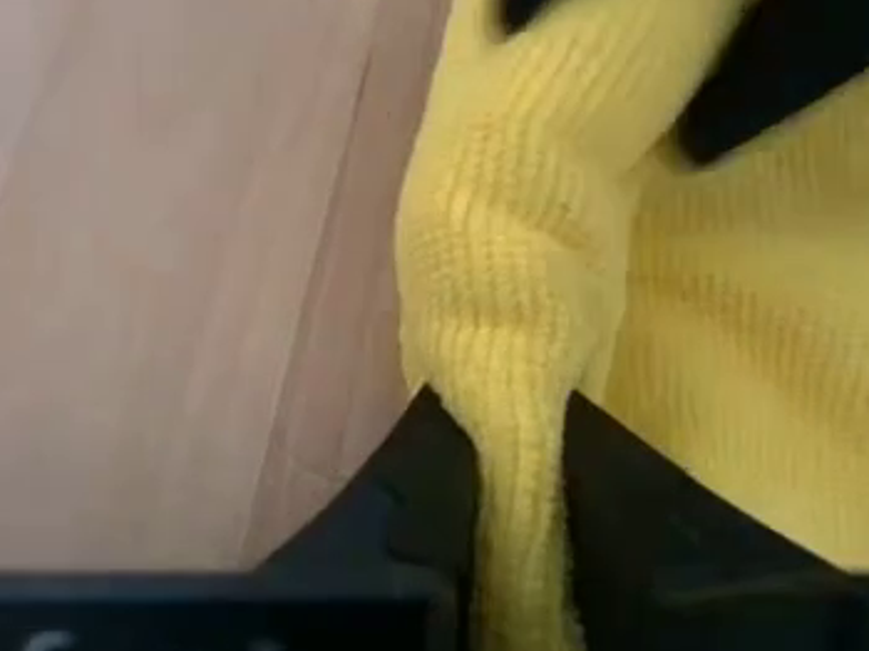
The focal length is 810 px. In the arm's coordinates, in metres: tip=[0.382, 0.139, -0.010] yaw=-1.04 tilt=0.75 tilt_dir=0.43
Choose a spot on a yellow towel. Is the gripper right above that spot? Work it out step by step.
Yellow towel: pixel (507, 344)
Where the gripper would land: (507, 415)
Offset right in the picture ~ -0.004 m
Offset up in the picture ~ 0.003 m
Picture right, in the arm's axes = (cos(yaw), sin(yaw)) = (cos(-1.04), sin(-1.04)) = (0.506, -0.862)
Picture up, in the arm's axes = (-sin(yaw), cos(yaw)) = (0.862, 0.506)
Move = offset right * picture right + offset up * picture up = -0.004 * (0.506, -0.862) + 0.003 * (0.862, 0.506) = (0.001, 0.005) m
Goal = tip + move = (0.382, 0.139) + (0.001, 0.005) = (0.383, 0.144) m
Distance to move = sqrt(0.001**2 + 0.005**2) = 0.005 m
Lined up (within 0.02 m)? 0.005 < 0.02, so yes
